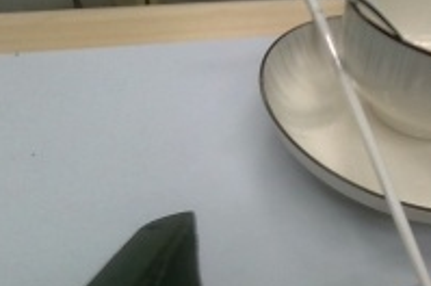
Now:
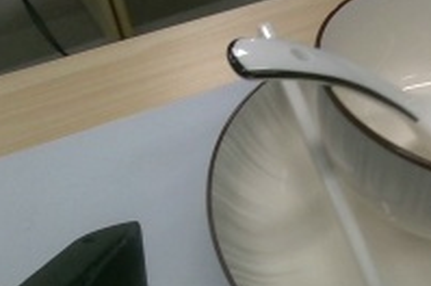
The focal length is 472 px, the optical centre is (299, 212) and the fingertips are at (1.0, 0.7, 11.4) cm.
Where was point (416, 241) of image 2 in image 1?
[396, 133]
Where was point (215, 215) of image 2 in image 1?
[266, 91]
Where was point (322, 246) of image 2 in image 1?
[327, 130]
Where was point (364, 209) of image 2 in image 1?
[368, 105]
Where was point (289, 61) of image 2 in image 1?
out of view
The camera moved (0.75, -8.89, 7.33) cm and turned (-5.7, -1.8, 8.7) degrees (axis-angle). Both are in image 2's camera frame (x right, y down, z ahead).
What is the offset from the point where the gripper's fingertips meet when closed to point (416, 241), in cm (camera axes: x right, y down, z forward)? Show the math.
Match in image 1: (396, 133)
Lens distortion: small
Corrected for the turn = (396, 133) rotated by (5.7, 1.8, -8.7) degrees = (397, 68)
Parallax in y = 68 − 241 = -173 px
Pixels from centre = 68 − 212 = -144 px
Depth = (focal length × move down − pixels from centre × move ahead) ÷ parallax = (472 × (-8.89) − (-144) × 7.33) ÷ (-173) = (-4196.08 − (-1055.52)) ÷ (-173) = -3140.56 ÷ (-173) = 18.2 cm
Right of the camera = (x − centre x) × depth ÷ focal length = (416 − 299) × 18.2 ÷ 472 = 4.5 cm
Down from the camera = (y − centre y) × depth ÷ focal length = (241 − 212) × 18.2 ÷ 472 = 1.1 cm
From the fingertips = (right, down, depth) − fingertips = (4.5, 1.1, 18.2) − (1.0, 0.7, 11.4) = (3.5, 0.4, 6.8) cm
Would the fingertips close on that exact spot? no
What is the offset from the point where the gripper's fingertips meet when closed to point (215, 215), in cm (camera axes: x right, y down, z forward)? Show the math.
Match in image 1: (266, 91)
Lens distortion: small
Corrected for the turn = (266, 91) rotated by (5.7, 1.8, -8.7) degrees = (258, 46)
Parallax in y = 46 − 215 = -169 px
Pixels from centre = 46 − 212 = -166 px
Depth = (focal length × move down − pixels from centre × move ahead) ÷ parallax = (472 × (-8.89) − (-166) × 7.33) ÷ (-169) = (-4196.08 − (-1216.78)) ÷ (-169) = -2979.3 ÷ (-169) = 17.6 cm
Right of the camera = (x − centre x) × depth ÷ focal length = (215 − 299) × 17.6 ÷ 472 = -3.1 cm
Down from the camera = (y − centre y) × depth ÷ focal length = (215 − 212) × 17.6 ÷ 472 = 0.1 cm
From the fingertips = (right, down, depth) − fingertips = (-3.1, 0.1, 17.6) − (1.0, 0.7, 11.4) = (-4.1, -0.6, 6.2) cm
Would the fingertips close on that exact spot? no
